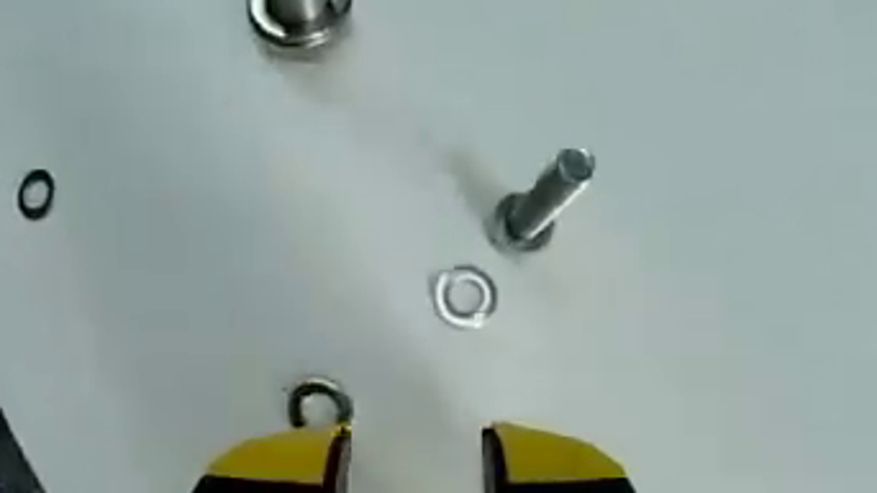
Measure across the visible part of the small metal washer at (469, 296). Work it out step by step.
True span ≈ 2.0 cm
Endpoints: (432, 296), (496, 296)
Span in the image = 496 − 432 = 64 px
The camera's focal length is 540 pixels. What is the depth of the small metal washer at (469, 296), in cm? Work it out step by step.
Depth = focal length × true span ÷ span in the image = 540 × 2.0 ÷ 64 = 16.9 cm
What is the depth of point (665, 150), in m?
0.18
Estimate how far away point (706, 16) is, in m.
0.20
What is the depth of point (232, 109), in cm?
18.4
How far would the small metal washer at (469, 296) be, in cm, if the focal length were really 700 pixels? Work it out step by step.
Depth = focal length × true span ÷ span in the image = 700 × 2.0 ÷ 64 = 21.9 cm
